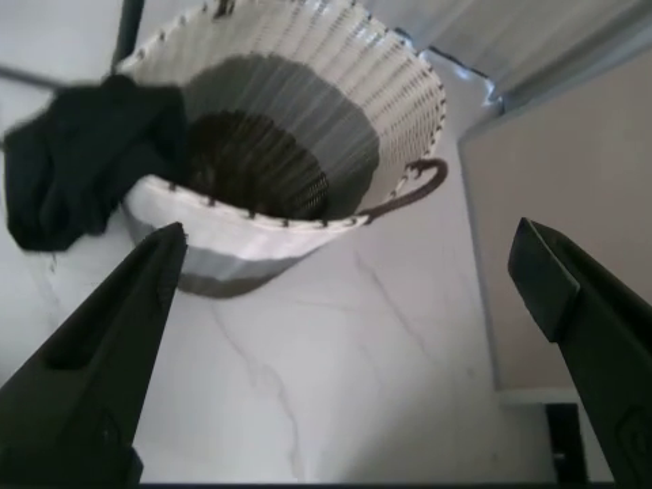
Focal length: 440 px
The straight-line distance between the surface at [367, 401] and the surface at [439, 37] is 1103 mm.
From the camera's viewpoint, the farther of the surface at [485, 318] and the surface at [295, 226] is the surface at [485, 318].
The camera sees the surface at [439, 37] at a depth of 1376 mm.
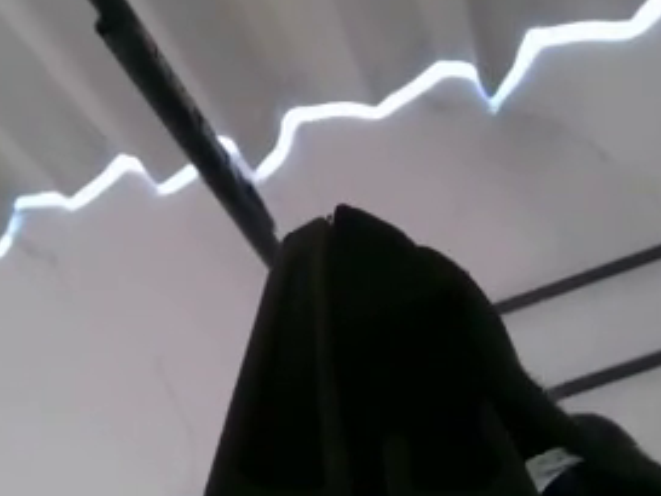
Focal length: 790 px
The straight-line distance between the surface at [604, 8] and the surface at [211, 414] is 921 mm.
The camera sees the surface at [177, 20] at a depth of 1321 mm.
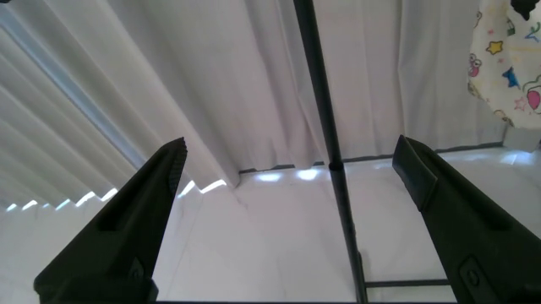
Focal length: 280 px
The straight-line distance between the surface at [301, 250] and the surface at [431, 172] is 1059 mm.
The camera sees the surface at [315, 173] at a depth of 1401 mm.
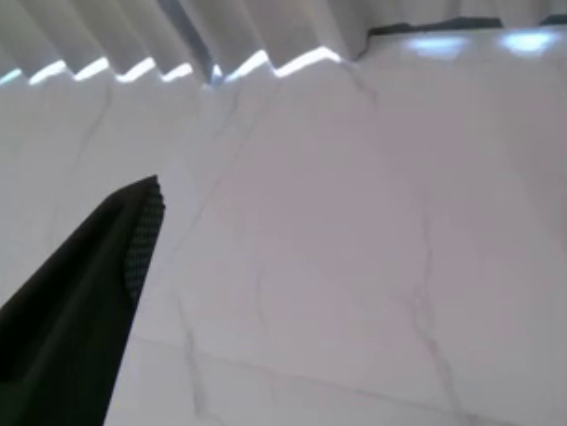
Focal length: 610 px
The straight-line distance between the surface at [95, 185] and the surface at [469, 153] is 896 mm.
The camera sees the surface at [170, 69] at a depth of 1711 mm.
